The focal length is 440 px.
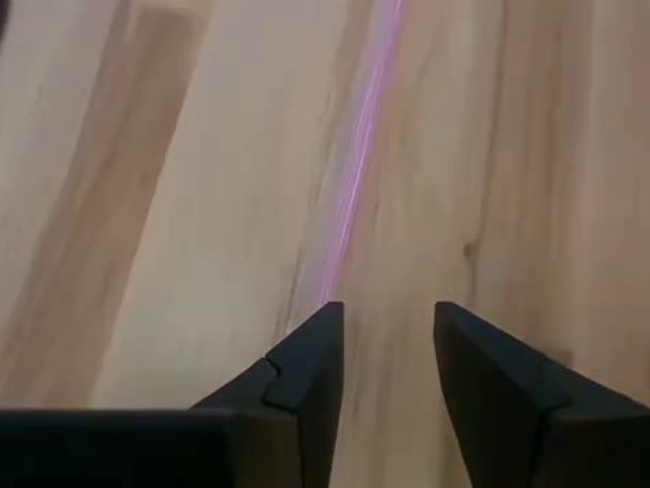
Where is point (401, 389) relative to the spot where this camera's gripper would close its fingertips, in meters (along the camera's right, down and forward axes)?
(0.005, 0.022, 0.017)

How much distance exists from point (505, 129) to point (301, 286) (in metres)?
0.086

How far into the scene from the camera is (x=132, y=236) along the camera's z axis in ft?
0.437

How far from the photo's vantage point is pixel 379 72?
5.81 inches

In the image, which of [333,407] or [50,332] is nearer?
[333,407]

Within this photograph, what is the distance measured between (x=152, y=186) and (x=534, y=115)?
0.417 ft

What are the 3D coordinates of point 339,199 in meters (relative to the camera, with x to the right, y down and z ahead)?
(0.005, -0.014, 0.137)

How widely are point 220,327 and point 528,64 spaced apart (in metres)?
0.136

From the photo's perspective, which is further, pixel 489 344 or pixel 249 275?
pixel 249 275

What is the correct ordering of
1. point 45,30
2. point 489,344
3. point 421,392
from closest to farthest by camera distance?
point 489,344 < point 421,392 < point 45,30

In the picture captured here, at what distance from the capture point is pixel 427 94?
5.76 inches

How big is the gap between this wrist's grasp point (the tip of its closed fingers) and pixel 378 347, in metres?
0.022

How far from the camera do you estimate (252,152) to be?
0.459ft

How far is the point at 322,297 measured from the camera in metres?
0.131

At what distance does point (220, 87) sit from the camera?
0.145 m

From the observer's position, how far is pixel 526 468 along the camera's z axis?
6.1 centimetres

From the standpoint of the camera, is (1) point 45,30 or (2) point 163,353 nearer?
(2) point 163,353

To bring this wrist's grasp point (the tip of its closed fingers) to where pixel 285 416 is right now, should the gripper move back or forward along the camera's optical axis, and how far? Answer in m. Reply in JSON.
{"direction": "back", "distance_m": 0.054}

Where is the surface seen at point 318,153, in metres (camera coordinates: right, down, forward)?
(-0.002, -0.029, 0.140)

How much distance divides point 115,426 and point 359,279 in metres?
0.100

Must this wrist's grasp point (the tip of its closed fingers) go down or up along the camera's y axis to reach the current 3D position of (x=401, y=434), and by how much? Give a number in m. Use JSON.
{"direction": "down", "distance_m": 0.034}

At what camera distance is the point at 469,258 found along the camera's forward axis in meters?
0.134

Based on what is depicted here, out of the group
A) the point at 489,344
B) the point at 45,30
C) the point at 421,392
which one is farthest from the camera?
the point at 45,30

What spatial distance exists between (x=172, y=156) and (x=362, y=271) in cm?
6.9

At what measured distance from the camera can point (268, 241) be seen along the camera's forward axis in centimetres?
13.4

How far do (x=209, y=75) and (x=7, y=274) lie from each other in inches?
3.32

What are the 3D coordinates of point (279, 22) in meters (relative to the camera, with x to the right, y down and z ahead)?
(-0.015, -0.075, 0.151)
